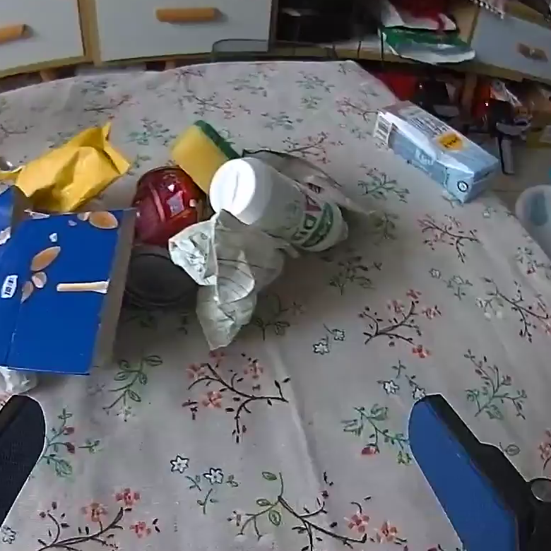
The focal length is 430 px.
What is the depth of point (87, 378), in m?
0.249
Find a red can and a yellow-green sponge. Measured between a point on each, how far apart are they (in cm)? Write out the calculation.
Red can: at (168, 206), depth ≈ 28.6 cm
Yellow-green sponge: at (205, 145), depth ≈ 27.3 cm
Difference in the image plane ≈ 4.6 cm
Depth difference = 28.6 - 27.3 = 1.3 cm
Straight-line distance = sqrt(difference in the image plane^2 + depth difference^2) = sqrt(4.6^2 + 1.3^2) = 4.8 cm
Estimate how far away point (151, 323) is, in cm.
28.0
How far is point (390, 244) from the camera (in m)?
0.339
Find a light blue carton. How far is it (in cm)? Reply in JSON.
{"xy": [439, 145], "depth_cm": 36.7}
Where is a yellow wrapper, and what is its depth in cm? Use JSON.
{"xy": [71, 169], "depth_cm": 28.4}
